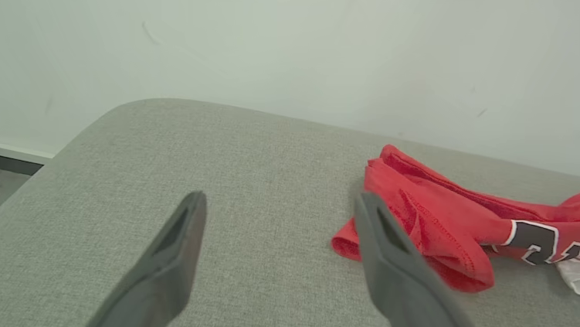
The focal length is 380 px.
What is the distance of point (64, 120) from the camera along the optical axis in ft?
2.341

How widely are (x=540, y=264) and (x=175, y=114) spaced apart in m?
0.399

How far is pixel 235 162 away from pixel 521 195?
309 mm

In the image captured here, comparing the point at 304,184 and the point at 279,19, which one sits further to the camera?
the point at 279,19

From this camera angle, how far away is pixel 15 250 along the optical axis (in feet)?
0.883

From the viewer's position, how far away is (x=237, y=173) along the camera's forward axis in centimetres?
36.5

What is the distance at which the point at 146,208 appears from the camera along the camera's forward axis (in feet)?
1.025

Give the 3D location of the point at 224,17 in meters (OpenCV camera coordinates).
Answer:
(-0.104, -0.230, 0.588)

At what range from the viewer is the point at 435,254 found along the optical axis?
266mm

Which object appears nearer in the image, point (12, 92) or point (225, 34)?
point (225, 34)

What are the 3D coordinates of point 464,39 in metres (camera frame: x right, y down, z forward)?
(0.265, -0.189, 0.581)

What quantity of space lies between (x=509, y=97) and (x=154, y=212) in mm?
587

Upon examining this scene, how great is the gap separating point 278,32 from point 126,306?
576mm

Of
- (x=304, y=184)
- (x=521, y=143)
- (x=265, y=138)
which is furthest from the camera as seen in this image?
(x=521, y=143)

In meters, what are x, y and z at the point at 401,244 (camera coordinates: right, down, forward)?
(0.025, 0.018, 0.085)

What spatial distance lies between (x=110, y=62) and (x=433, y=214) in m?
0.596

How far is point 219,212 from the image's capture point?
31.8 cm

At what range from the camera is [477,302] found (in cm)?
27.6

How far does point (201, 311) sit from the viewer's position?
0.243 m

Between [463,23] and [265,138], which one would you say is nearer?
[265,138]

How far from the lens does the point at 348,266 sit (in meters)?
0.286

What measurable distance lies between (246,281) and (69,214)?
6.31 inches

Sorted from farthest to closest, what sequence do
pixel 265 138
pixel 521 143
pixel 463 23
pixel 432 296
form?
pixel 521 143 → pixel 463 23 → pixel 265 138 → pixel 432 296
